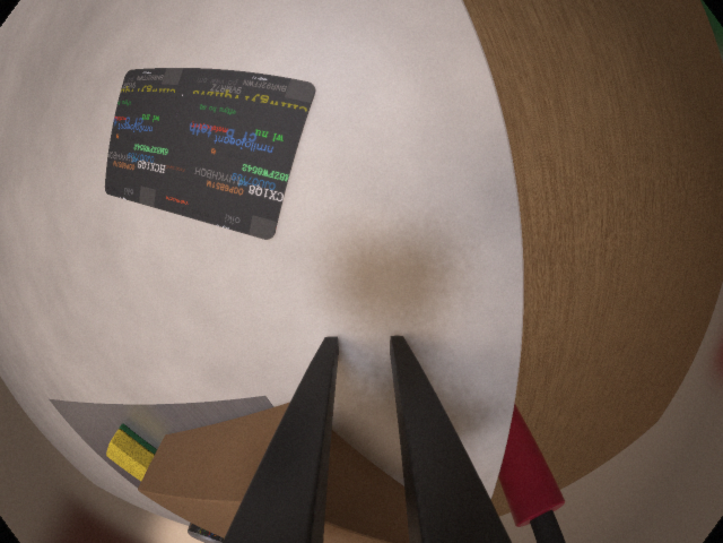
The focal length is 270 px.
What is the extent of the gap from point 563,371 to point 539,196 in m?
1.08

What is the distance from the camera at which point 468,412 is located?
125 mm

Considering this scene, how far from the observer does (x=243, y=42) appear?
0.06m

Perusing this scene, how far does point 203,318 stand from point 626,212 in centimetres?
161.4

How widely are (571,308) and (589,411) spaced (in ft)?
4.42

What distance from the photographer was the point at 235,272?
0.09 m

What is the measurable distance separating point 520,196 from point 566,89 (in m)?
0.53

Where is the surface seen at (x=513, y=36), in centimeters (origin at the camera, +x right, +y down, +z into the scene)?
(56.1, -86.6, 61.9)

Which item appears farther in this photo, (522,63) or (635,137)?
(635,137)

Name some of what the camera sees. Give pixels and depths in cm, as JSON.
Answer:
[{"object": "box", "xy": [232, 462], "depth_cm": 9.3}, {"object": "card", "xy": [208, 144], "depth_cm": 7.4}]

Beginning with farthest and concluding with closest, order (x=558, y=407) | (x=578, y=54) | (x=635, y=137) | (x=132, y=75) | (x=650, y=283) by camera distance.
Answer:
(x=558, y=407), (x=650, y=283), (x=635, y=137), (x=578, y=54), (x=132, y=75)

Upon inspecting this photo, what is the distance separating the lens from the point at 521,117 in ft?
2.45

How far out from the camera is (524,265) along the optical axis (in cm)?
96.1

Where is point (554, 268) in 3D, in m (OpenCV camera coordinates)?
(0.834, -0.012, 0.970)

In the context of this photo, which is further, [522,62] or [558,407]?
[558,407]

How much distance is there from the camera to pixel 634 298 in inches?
41.70

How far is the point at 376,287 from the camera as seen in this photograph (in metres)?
0.10

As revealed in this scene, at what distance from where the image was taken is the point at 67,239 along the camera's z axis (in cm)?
8.3
